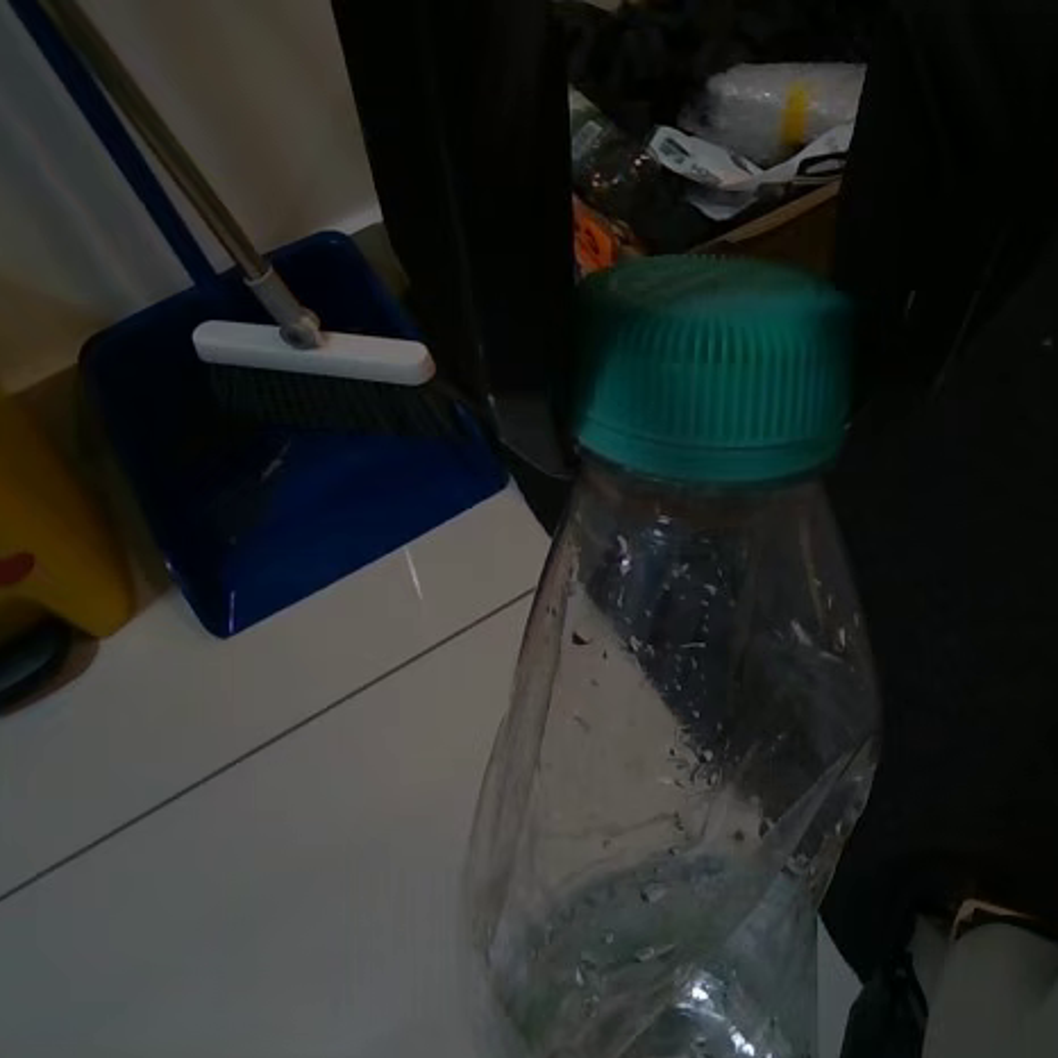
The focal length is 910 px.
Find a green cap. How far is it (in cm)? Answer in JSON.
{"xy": [716, 357], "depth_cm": 8.0}
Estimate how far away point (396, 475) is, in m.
0.78
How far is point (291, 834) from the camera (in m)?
0.62
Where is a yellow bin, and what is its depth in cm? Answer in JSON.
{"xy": [5, 546], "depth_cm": 59.5}
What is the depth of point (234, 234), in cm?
52.7
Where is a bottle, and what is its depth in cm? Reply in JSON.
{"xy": [700, 418], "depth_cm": 8.3}
